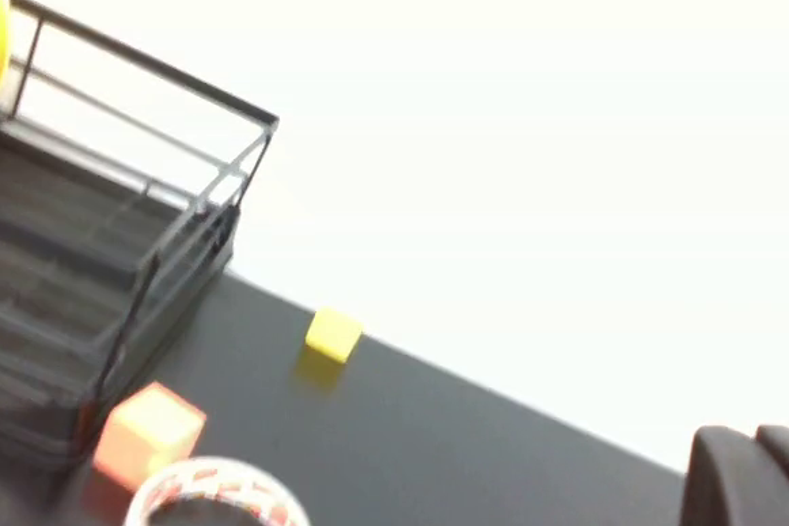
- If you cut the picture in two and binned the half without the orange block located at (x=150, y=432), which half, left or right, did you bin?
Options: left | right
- right
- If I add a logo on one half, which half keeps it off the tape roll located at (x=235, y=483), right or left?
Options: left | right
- right
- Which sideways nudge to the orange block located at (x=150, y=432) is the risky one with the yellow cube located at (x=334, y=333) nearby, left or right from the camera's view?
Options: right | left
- right
